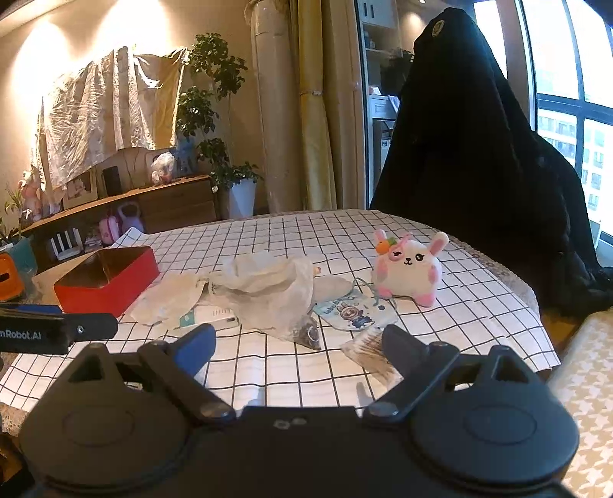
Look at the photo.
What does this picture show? A robot gripper faces a table with a white grid-patterned surface holding a plush toy, a red box, a plastic bag and some packets, in a room with draped covers, a plant and large windows.
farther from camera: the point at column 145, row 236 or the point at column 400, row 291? The point at column 145, row 236 is further.
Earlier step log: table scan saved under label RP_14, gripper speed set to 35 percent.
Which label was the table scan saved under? The table scan was saved under label RP_14.
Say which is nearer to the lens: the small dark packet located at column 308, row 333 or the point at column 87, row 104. It's the small dark packet located at column 308, row 333.
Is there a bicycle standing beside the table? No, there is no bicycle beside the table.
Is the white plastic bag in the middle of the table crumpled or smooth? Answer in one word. Crumpled
